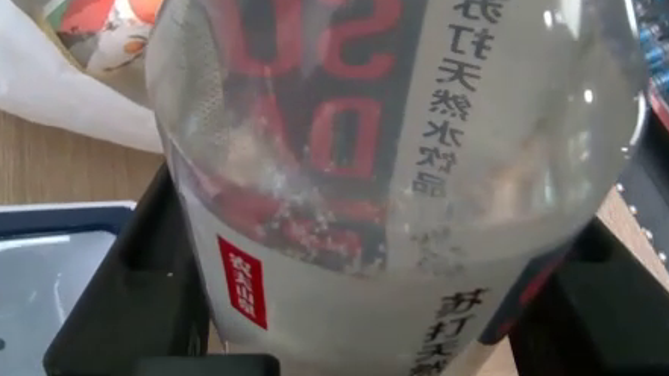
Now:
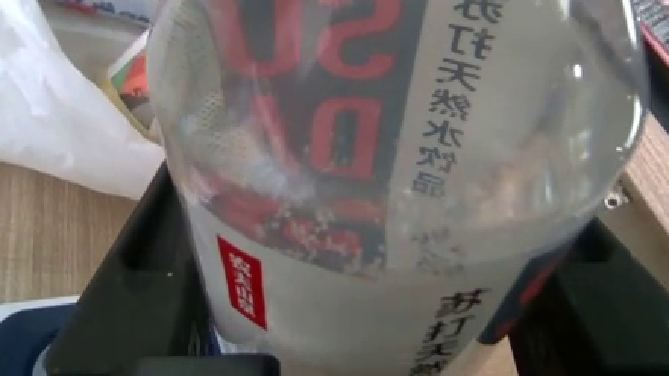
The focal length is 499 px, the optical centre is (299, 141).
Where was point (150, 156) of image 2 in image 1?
[84, 89]
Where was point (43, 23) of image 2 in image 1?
out of view
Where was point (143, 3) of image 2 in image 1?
out of view
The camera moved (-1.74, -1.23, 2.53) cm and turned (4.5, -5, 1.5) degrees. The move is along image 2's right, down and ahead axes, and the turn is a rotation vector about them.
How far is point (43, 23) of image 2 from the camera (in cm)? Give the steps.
Same point in image 1: out of view, so can't triangulate
Depth by eye ≈ 19.6 cm
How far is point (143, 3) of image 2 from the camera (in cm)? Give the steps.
Same point in image 1: out of view, so can't triangulate
Depth by eye ≈ 39.1 cm
